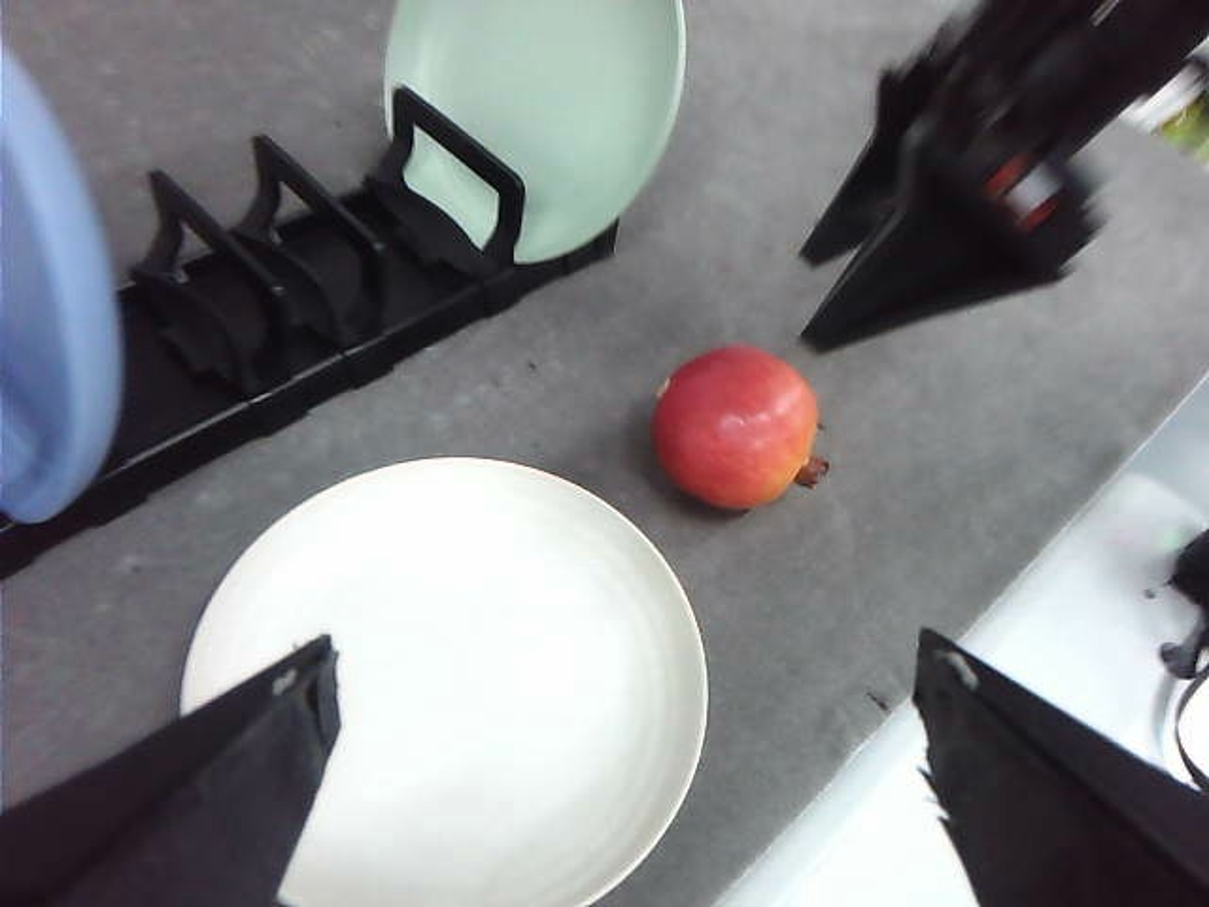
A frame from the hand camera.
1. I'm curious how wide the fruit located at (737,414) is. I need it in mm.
about 81 mm
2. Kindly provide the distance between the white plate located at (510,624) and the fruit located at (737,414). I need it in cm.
about 14.3 cm
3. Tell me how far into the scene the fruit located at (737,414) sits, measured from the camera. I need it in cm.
about 40.6 cm
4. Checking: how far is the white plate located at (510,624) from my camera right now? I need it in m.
about 0.384 m
